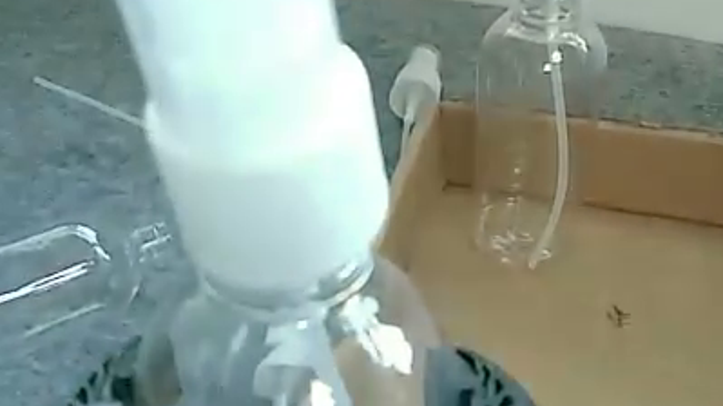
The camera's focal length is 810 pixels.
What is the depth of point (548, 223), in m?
0.310
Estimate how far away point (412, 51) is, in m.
0.424
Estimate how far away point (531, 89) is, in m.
0.265
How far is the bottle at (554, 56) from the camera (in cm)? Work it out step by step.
Real size ≈ 3.9 cm
Opposite edges: (483, 43), (604, 66)
Size in the image = √((604 − 483)² + (66 − 43)²) = 123 px
Depth = focal length × real size / size in the image = 810 × 3.9 / 123 = 25.7 cm
